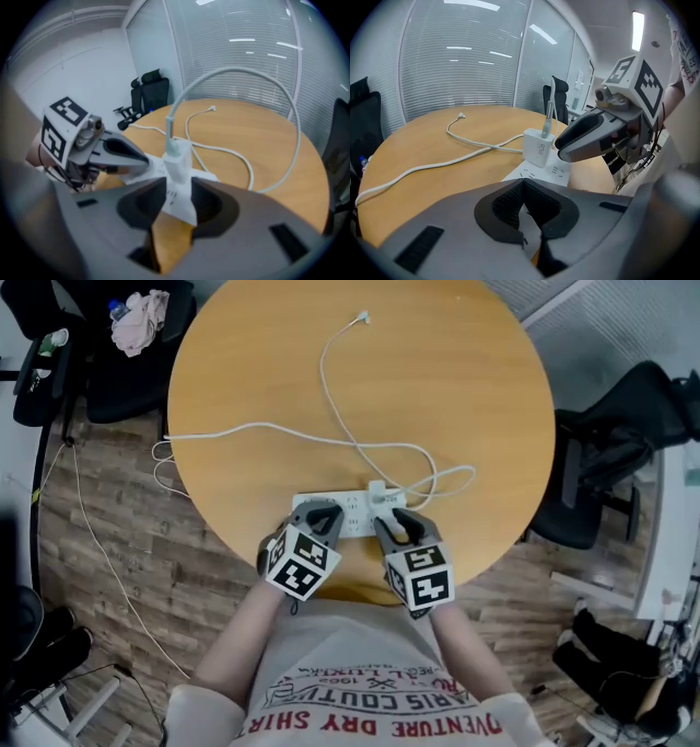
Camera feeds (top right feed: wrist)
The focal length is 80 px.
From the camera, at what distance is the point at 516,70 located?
72.3 cm

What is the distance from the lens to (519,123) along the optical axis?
415 millimetres

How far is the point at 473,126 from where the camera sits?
1.017 ft

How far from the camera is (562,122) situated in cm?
97.9

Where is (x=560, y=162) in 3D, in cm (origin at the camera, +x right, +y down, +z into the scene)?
(7.7, 5.0, 17.4)

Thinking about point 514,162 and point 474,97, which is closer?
point 514,162

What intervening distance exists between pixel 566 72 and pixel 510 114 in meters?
1.448

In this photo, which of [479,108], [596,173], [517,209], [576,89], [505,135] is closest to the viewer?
[517,209]

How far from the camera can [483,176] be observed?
0.142 meters

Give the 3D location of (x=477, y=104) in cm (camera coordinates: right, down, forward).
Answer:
(-43.8, -33.0, 70.0)

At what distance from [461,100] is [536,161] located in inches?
31.69

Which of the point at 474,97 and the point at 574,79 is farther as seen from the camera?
the point at 574,79

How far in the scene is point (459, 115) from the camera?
0.353m

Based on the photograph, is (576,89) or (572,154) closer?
(572,154)

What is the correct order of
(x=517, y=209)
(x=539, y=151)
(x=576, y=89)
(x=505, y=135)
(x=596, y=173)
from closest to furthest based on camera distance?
(x=517, y=209) < (x=539, y=151) < (x=596, y=173) < (x=505, y=135) < (x=576, y=89)

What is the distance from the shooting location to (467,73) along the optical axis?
497mm

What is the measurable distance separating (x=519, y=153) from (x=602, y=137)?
0.177 m

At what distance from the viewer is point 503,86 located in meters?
0.755

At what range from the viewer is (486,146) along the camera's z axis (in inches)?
8.06

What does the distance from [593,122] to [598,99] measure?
0.043 meters

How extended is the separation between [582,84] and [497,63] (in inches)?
91.07

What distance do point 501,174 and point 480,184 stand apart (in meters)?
0.042

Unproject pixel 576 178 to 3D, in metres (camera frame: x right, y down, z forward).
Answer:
(0.117, 0.090, 0.172)
